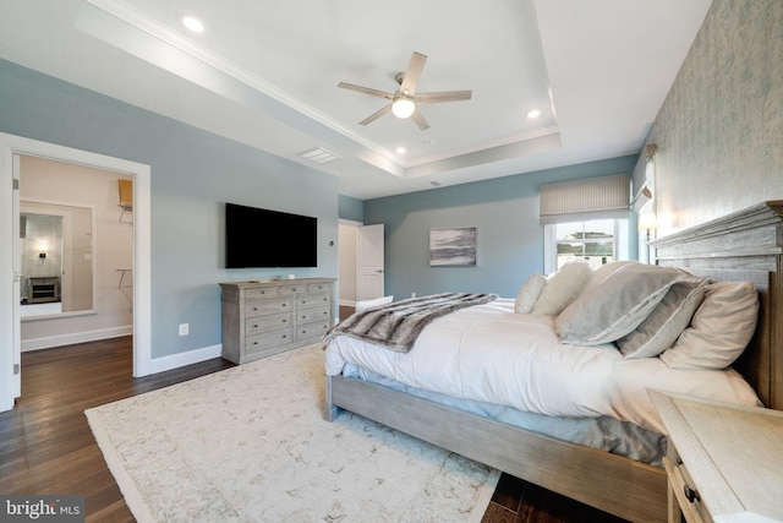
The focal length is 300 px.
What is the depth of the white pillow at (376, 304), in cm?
274.6
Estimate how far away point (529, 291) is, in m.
2.182
